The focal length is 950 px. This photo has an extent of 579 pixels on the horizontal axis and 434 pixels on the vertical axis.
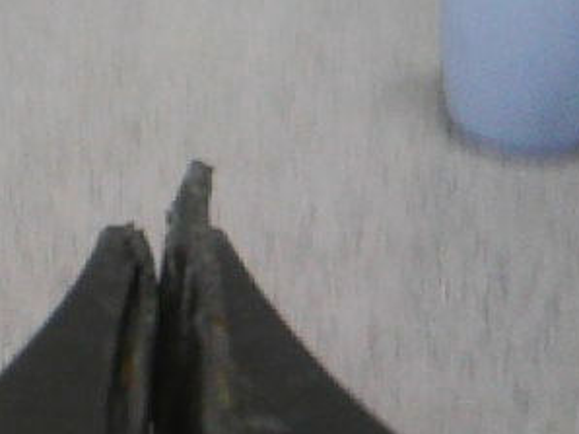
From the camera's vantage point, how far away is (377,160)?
14.74 inches

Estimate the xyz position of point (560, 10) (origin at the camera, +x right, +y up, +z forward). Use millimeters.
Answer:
(95, 73, 345)

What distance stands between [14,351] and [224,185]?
0.369 ft

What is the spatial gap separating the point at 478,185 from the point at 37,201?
6.28 inches

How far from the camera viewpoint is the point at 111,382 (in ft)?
0.27

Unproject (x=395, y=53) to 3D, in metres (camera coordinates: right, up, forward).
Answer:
(0.053, 0.081, 0.479)

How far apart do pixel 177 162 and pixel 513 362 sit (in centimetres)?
14.5

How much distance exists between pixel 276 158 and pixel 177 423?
0.28 m

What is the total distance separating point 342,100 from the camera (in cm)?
42.3

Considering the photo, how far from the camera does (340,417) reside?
82 millimetres

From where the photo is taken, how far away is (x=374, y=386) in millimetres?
258

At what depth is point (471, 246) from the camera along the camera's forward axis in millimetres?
323

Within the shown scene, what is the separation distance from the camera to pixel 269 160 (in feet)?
1.20

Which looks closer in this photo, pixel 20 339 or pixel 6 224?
pixel 20 339

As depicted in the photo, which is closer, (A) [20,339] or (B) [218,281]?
(B) [218,281]

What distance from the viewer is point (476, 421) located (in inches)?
9.87

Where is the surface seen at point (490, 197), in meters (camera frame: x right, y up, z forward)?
(0.071, 0.008, 0.354)

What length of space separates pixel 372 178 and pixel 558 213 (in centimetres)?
6.4

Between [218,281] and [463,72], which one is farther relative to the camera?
[463,72]

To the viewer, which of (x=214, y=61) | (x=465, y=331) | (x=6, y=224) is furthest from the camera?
(x=214, y=61)

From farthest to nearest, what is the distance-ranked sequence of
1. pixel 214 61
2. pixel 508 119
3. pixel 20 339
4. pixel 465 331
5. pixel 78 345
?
pixel 214 61 > pixel 508 119 > pixel 465 331 > pixel 20 339 > pixel 78 345

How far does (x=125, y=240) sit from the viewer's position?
11.6cm

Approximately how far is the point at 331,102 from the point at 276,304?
6.14 inches
